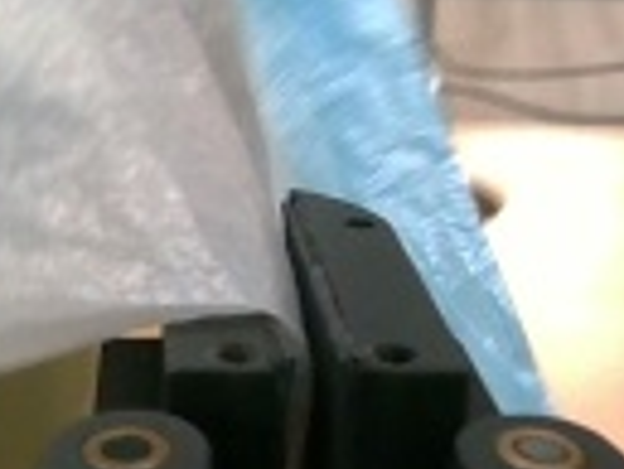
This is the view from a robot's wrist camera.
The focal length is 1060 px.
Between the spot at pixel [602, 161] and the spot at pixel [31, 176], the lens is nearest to the spot at pixel [31, 176].
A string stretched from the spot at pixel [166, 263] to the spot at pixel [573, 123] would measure 2025 millimeters.
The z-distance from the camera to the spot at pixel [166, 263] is 98 millimeters.
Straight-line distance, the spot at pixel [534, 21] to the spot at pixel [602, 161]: 2048 millimeters.
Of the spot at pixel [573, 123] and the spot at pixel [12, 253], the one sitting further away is the spot at pixel [573, 123].
